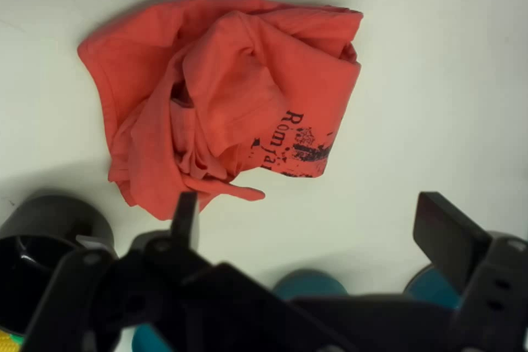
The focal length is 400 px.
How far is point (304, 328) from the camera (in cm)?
7.5
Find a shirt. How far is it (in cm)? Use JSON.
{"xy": [230, 84], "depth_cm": 32.3}
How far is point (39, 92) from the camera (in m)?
0.366
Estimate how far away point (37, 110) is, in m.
0.371
